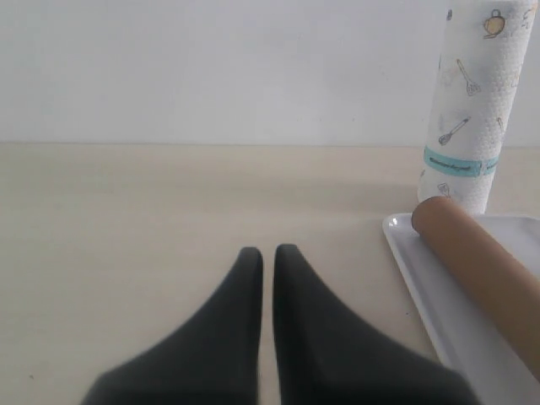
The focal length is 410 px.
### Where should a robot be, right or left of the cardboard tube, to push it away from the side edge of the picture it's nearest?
right

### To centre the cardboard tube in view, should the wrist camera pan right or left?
right

